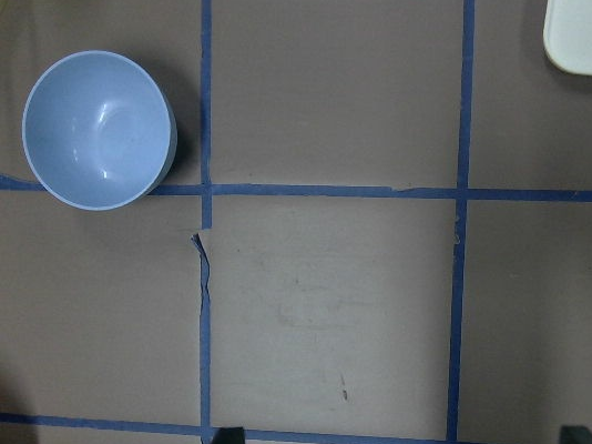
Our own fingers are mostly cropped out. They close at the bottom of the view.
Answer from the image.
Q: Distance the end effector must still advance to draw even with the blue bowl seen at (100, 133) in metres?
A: about 0.337 meters
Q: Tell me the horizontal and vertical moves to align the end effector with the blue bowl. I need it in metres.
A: 0.256 meters to the left, 0.134 meters up
